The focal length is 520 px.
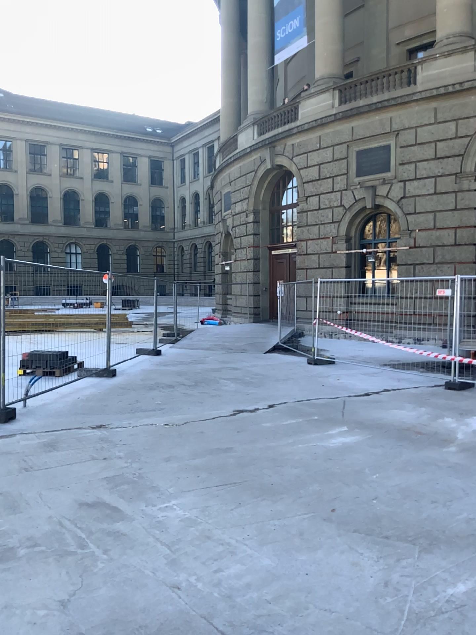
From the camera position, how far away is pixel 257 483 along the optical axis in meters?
4.24

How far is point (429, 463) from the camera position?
15.5ft

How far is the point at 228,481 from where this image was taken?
428 centimetres

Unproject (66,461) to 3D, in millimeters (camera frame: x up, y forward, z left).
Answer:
(-1352, 4664, 1525)

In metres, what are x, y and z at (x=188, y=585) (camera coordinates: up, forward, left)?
(-1.45, 2.75, 0.26)

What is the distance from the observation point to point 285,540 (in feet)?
10.7

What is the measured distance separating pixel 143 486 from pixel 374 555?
1872 millimetres

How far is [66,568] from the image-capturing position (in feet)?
9.51

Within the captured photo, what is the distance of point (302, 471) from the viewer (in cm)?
455

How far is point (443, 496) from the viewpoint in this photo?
400 cm

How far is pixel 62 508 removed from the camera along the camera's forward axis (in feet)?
12.1

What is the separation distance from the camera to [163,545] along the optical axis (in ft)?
10.4

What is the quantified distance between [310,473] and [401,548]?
135 cm

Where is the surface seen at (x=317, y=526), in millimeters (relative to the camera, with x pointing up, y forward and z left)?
(-1442, 3484, -539)
